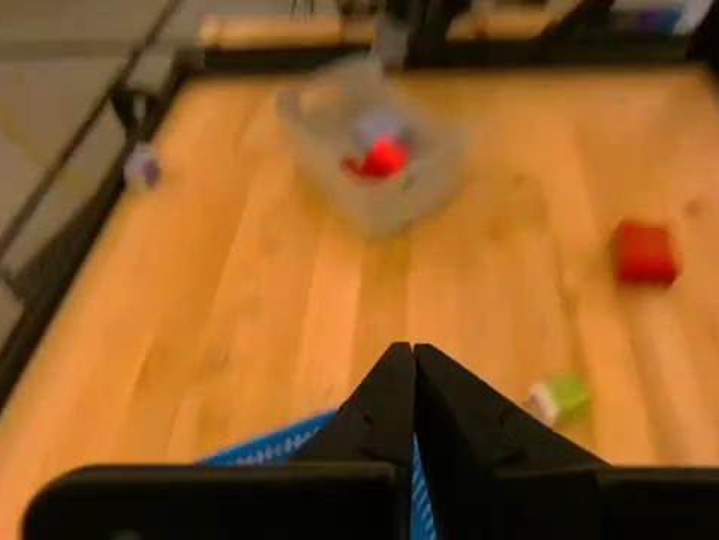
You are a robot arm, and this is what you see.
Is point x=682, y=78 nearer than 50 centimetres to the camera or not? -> no
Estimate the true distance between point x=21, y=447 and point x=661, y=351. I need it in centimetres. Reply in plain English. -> The distance of point x=21, y=447 from point x=661, y=351 is about 54 centimetres.
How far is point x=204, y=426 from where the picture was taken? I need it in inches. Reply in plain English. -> From where the picture was taken, point x=204, y=426 is about 16 inches away.
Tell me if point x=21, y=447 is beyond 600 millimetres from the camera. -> no
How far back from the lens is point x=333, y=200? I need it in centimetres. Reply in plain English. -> The depth of point x=333, y=200 is 54 centimetres.
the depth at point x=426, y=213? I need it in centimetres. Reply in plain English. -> From where the picture was taken, point x=426, y=213 is about 52 centimetres away.
